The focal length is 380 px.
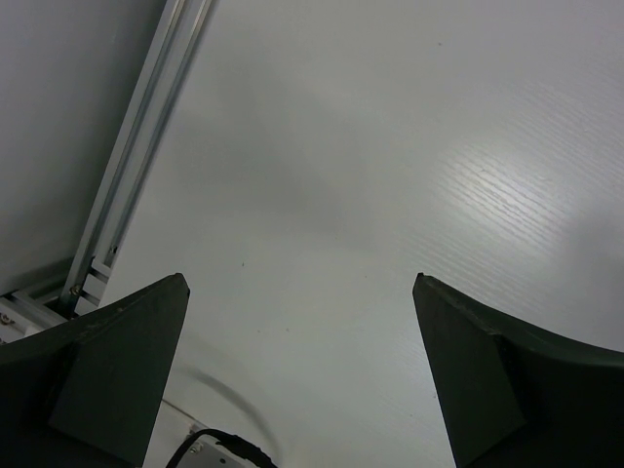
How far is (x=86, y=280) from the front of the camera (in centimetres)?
38.8

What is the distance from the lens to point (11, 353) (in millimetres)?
74

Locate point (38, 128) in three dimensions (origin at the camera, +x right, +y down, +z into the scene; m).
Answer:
(-0.247, -0.095, 0.337)

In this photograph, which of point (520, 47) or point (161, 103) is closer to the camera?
point (520, 47)

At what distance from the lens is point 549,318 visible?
29.8 centimetres

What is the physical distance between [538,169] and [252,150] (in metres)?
0.22

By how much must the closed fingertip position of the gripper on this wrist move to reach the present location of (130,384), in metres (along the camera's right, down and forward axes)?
(-0.044, 0.022, -0.046)

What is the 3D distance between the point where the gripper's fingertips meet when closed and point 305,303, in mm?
187

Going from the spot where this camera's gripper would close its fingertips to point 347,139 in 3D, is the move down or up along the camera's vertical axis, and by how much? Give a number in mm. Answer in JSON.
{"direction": "up", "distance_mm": 91}

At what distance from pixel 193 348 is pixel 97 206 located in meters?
0.17

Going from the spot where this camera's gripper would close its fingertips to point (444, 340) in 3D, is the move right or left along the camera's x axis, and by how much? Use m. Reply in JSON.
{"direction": "right", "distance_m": 0.045}

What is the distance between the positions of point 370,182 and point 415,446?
0.797 feet

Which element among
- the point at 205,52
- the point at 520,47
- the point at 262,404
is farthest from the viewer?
the point at 262,404

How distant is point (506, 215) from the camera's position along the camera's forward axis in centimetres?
28.5

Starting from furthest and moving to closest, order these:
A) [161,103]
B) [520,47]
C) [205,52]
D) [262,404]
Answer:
[262,404]
[161,103]
[205,52]
[520,47]

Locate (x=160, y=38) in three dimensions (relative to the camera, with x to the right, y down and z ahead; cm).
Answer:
(-12.8, -16.2, 31.2)

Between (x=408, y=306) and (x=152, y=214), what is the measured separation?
0.773 ft

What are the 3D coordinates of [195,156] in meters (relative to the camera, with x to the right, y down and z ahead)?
(-0.100, -0.065, 0.319)

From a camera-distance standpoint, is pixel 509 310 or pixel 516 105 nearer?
pixel 516 105

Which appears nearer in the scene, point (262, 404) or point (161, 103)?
point (161, 103)

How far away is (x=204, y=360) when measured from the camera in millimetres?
365

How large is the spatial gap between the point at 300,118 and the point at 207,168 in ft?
0.29

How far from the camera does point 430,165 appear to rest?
286 millimetres

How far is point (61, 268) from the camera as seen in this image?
0.45m

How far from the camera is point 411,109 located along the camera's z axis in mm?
280

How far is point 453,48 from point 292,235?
18.3 centimetres

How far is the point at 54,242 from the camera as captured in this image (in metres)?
0.44
